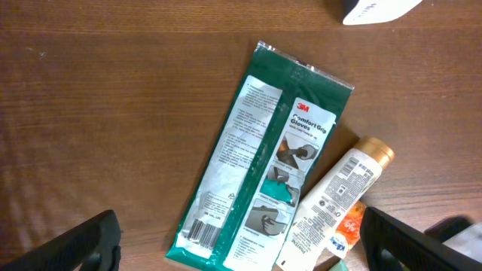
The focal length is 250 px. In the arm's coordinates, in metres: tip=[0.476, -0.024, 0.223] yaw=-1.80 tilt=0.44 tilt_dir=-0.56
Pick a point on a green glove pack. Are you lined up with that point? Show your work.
Green glove pack: at (263, 151)
Going straight down, the gripper lands at: (214, 154)
Error right in the image ≈ 0.063 m
Error up in the image ≈ 0.004 m
Image right, in the arm's axes = (cos(yaw), sin(yaw)) = (cos(-1.80), sin(-1.80)) = (-0.227, -0.974)
Image up, in the arm's axes = (-sin(yaw), cos(yaw)) = (0.974, -0.227)
Move = error right * image right + error up * image up = 0.063 * (-0.227, -0.974) + 0.004 * (0.974, -0.227) = (-0.010, -0.062) m
Target = tip + move = (0.476, -0.024) + (-0.010, -0.062) = (0.466, -0.086) m
Length of the move = sqrt((-0.010)^2 + (-0.062)^2) = 0.063 m
Lined up (within 0.02 m)? 0.063 >= 0.02, so no
